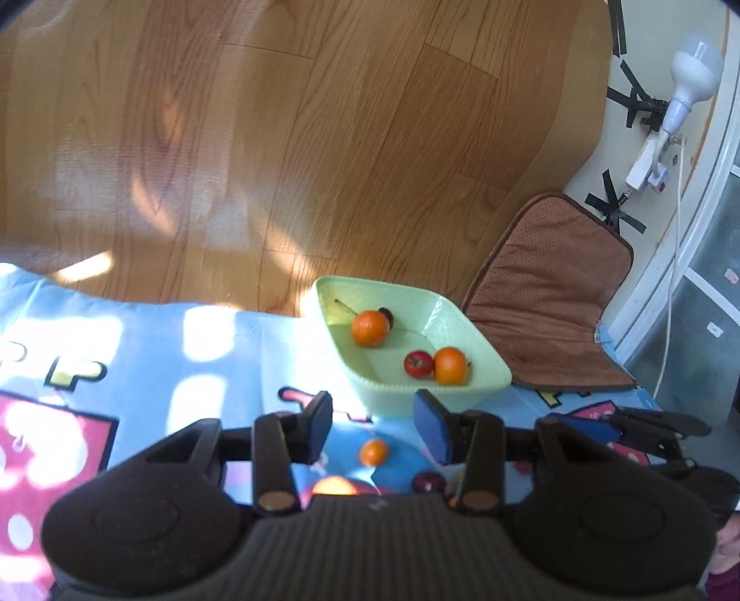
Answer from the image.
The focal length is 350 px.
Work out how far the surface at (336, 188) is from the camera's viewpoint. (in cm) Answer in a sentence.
The photo places the surface at (336, 188) at a depth of 33.9cm.
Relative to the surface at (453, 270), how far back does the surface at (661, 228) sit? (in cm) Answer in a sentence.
The surface at (661, 228) is farther from the camera than the surface at (453, 270) by 8.6cm.
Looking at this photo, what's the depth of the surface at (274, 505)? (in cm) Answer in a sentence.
The surface at (274, 505) has a depth from the camera of 5.7cm.
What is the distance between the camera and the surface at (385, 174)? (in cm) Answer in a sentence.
The distance between the lens and the surface at (385, 174) is 33.9cm.
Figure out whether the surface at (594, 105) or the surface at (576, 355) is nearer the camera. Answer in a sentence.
Comparing the surface at (576, 355) and the surface at (594, 105), the smaller distance from the camera belongs to the surface at (594, 105).
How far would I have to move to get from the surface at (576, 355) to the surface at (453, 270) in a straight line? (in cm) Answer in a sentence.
Measured point to point, the surface at (576, 355) and the surface at (453, 270) are 28.2cm apart.
